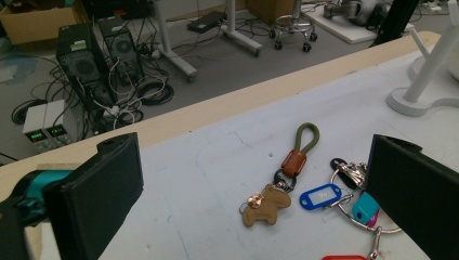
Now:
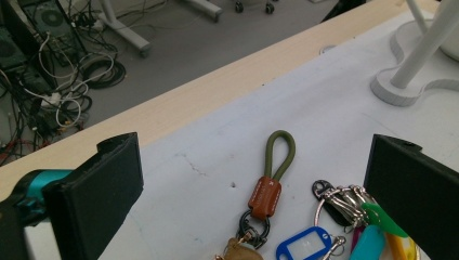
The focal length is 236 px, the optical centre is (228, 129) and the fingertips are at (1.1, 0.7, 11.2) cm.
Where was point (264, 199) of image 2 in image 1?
[293, 162]
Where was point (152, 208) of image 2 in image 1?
[212, 162]
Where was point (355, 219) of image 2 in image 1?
[362, 183]
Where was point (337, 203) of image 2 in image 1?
[349, 172]
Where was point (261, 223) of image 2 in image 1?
[290, 179]
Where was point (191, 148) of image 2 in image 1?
[240, 129]
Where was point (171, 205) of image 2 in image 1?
[225, 162]
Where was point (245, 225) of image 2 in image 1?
[278, 178]
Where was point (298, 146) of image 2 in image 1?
[321, 135]
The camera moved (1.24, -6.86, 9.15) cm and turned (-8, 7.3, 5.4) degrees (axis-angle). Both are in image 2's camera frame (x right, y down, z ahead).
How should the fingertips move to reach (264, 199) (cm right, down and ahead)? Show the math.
Same point in image 1: (293, 162)
Lens distortion: small
Corrected for the turn = (293, 162) rotated by (8, -7.3, -5.4) degrees = (262, 124)
Disparity in y = 124 - 199 = -75 px
Pixels from centre = 124 - 129 = -5 px
Depth = (focal length · move down - pixels from centre · move ahead) / disparity = (236 · (-6.86) - (-5) · 9.15) / (-75) = (-1618.96 - (-45.75)) / (-75) = -1573.21 / (-75) = 21.0 cm
Right of the camera ≈ 3.3 cm
Down from the camera ≈ 6.3 cm
Offset = (right, down, depth) - fingertips = (3.3, 6.3, 21.0) - (1.1, 0.7, 11.2) = (2.2, 5.6, 9.8) cm
Would the fingertips close on that exact spot? no
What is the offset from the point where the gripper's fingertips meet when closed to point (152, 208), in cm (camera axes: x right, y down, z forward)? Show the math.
Same point in image 1: (212, 162)
Lens distortion: small
Corrected for the turn = (212, 162) rotated by (8, -7.3, -5.4) degrees = (183, 132)
Disparity in y = 132 - 208 = -76 px
Pixels from centre = 132 - 129 = 3 px
Depth = (focal length · move down - pixels from centre · move ahead) / disparity = (236 · (-6.86) - 3 · 9.15) / (-76) = (-1618.96 - 27.45) / (-76) = -1646.41 / (-76) = 21.7 cm
Right of the camera ≈ -7.1 cm
Down from the camera ≈ 7.4 cm
Offset = (right, down, depth) - fingertips = (-7.1, 7.4, 21.7) - (1.1, 0.7, 11.2) = (-8.2, 6.7, 10.5) cm
Would the fingertips close on that exact spot? no
